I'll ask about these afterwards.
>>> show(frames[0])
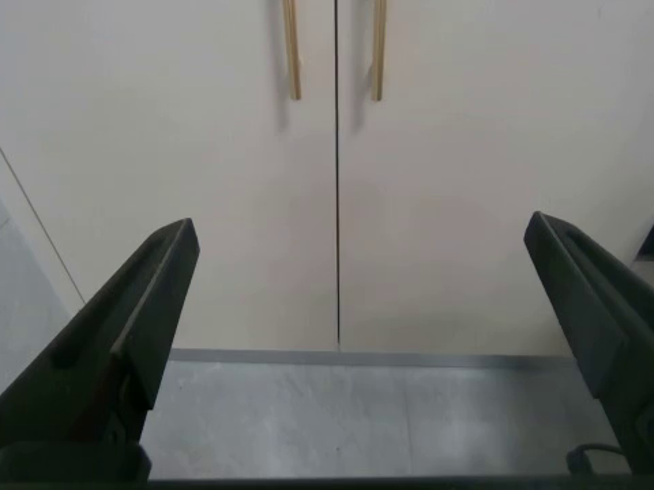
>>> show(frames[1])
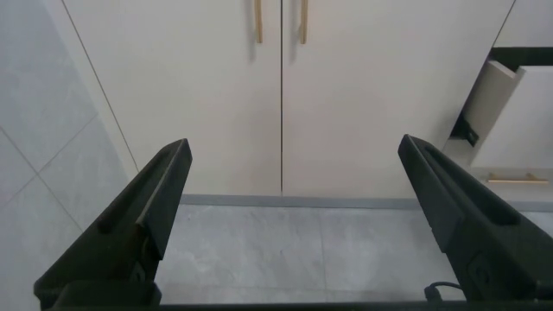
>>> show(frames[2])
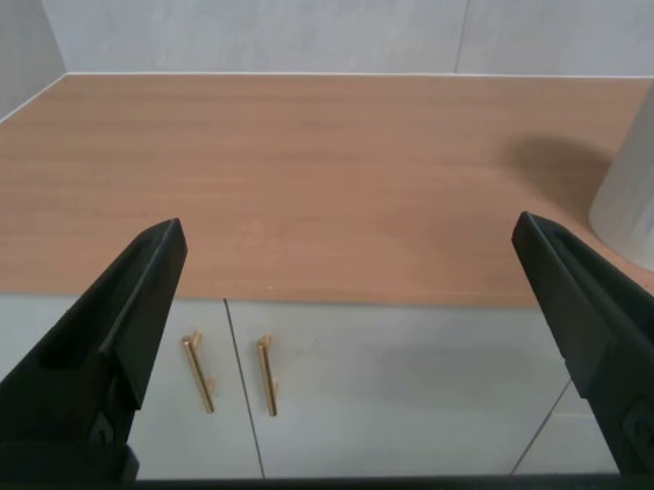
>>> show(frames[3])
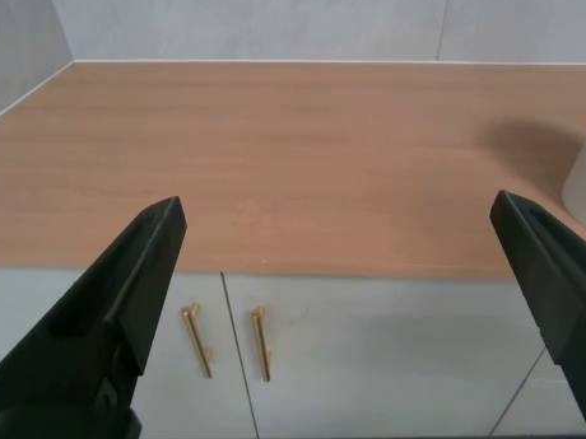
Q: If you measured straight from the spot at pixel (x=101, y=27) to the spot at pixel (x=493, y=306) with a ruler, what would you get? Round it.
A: Estimated: 95 cm.
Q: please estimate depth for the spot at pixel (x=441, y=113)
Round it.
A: Approximately 72 cm.
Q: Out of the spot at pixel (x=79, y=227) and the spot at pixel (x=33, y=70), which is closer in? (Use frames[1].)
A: The closer one is the spot at pixel (x=33, y=70).
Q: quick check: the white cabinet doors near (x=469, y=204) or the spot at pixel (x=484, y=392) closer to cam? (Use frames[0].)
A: Pretty sure it's the white cabinet doors near (x=469, y=204).
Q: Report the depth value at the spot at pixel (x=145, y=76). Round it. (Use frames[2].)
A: Looks like 92 cm.
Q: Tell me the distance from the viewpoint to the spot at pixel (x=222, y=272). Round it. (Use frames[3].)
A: Estimated at 47 cm.
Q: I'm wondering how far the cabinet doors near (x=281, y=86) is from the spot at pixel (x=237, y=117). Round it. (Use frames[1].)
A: roughly 14 cm
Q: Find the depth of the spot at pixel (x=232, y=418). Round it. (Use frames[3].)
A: Roughly 76 cm.
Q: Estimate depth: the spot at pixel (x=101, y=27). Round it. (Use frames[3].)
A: 92 cm, roughly.
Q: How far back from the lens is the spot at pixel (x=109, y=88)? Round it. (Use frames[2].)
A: Roughly 86 cm from the viewpoint.
